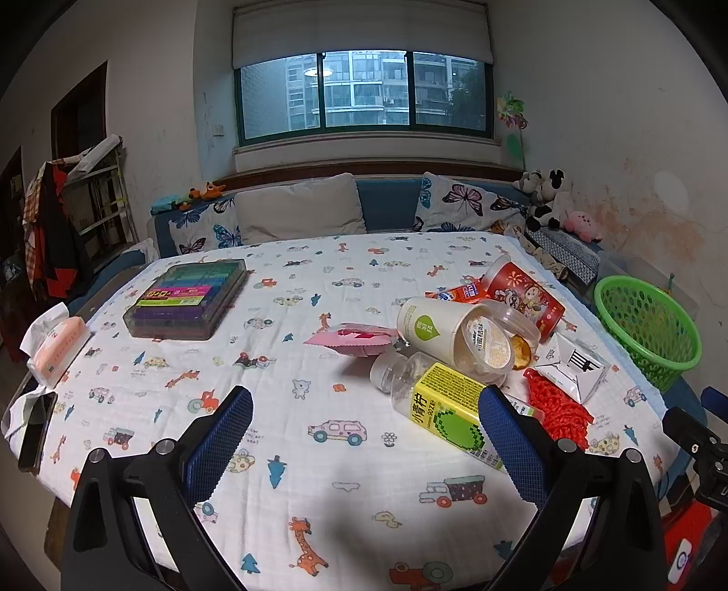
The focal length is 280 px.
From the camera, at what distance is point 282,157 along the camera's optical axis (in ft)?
5.859

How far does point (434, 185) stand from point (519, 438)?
1.367 metres

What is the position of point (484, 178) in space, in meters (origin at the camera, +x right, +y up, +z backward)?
(0.769, 0.831, -1.516)

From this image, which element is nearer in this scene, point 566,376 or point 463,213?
point 566,376

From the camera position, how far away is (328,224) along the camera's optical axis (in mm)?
1224

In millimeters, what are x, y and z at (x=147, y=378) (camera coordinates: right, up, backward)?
(-296, -94, -294)

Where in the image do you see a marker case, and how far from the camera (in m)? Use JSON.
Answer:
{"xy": [188, 297], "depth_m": 0.389}

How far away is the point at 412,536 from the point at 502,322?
0.723 feet

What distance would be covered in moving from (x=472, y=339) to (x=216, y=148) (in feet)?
6.434

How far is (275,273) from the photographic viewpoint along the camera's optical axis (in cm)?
53.4

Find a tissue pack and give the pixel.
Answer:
(59,347)

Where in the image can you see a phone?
[36, 432]

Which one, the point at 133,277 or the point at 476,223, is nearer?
the point at 133,277

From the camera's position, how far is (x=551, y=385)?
0.697 ft

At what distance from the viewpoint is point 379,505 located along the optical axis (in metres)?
0.183

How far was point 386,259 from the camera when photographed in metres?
0.561

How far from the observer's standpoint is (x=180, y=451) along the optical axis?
62 millimetres

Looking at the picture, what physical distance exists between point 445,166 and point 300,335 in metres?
1.560

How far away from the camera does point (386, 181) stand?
1293mm

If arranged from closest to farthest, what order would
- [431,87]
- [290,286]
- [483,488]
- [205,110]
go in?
[483,488]
[290,286]
[205,110]
[431,87]
